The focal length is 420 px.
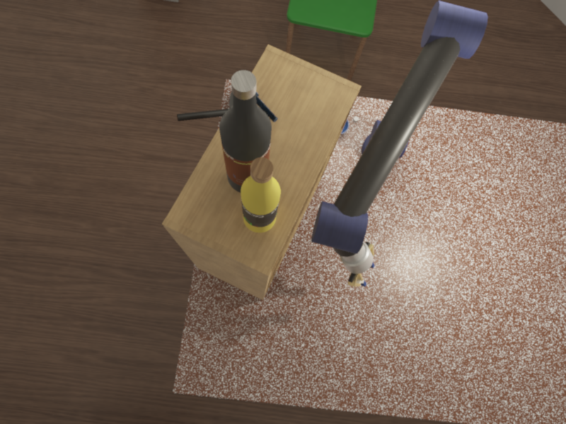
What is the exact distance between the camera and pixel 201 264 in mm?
1084

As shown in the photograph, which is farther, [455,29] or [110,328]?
[110,328]

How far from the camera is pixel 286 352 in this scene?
1.173 m

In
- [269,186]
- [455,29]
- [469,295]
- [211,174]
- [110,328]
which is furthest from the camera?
[110,328]

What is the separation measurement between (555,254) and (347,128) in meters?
0.765

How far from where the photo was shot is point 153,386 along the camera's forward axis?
1979mm

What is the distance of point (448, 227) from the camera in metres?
1.313

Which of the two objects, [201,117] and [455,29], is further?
[201,117]

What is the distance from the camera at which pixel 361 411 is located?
1.142 meters

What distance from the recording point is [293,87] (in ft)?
2.771

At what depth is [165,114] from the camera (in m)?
2.390

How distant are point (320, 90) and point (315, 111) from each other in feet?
0.166

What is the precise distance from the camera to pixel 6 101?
2.348 meters

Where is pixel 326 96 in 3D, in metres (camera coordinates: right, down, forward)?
(0.088, -0.234, 0.844)

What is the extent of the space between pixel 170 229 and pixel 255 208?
21.4 cm

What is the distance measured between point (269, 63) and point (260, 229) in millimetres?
360

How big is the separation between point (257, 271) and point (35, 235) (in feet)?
6.131

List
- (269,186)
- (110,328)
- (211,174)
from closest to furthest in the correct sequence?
(269,186)
(211,174)
(110,328)

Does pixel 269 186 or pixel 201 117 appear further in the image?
pixel 201 117

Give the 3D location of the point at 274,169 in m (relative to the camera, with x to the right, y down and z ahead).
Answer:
(-0.015, -0.080, 0.791)

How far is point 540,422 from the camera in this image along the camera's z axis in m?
1.165

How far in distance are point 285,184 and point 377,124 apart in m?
0.571

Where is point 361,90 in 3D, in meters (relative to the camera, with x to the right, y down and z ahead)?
(0.473, -0.734, 2.522)
